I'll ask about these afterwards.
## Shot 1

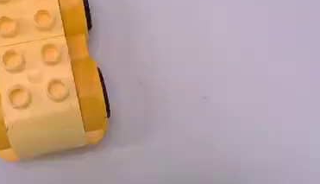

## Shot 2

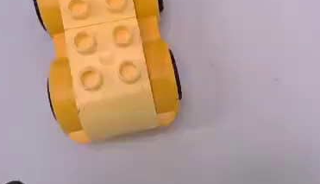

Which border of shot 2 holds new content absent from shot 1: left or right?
left
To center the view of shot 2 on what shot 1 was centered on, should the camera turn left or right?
right
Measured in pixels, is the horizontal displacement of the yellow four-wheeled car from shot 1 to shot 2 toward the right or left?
right
